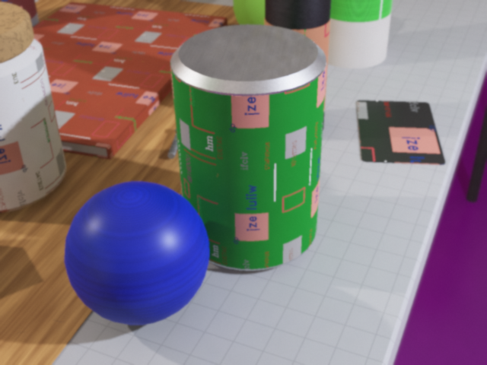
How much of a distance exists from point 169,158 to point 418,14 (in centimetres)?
34.0

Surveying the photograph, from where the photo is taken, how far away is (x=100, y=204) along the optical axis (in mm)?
288

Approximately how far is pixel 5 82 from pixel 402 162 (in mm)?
246

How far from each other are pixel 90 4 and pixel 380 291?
0.458 metres

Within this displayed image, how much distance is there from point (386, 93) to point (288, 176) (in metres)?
0.226

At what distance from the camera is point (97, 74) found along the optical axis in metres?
0.523

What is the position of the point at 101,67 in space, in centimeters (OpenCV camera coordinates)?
(-11.5, -9.4, 53.5)

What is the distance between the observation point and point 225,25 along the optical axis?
24.44 inches

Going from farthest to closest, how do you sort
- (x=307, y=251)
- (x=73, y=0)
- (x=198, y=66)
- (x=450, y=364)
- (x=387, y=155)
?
(x=450, y=364) > (x=73, y=0) > (x=387, y=155) > (x=307, y=251) > (x=198, y=66)

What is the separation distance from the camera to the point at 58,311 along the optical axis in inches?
12.76

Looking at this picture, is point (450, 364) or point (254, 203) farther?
point (450, 364)

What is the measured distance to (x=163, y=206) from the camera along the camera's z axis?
288 millimetres

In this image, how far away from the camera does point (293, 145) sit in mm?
305

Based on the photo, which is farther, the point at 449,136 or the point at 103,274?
the point at 449,136

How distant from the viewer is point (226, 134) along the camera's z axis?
296 mm

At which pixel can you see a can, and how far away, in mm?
(251, 141), 296 mm

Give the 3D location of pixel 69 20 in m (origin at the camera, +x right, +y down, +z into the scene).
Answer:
(-0.164, -0.154, 0.623)

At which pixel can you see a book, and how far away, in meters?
[111, 69], 0.531 meters

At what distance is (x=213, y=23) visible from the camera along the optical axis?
609mm
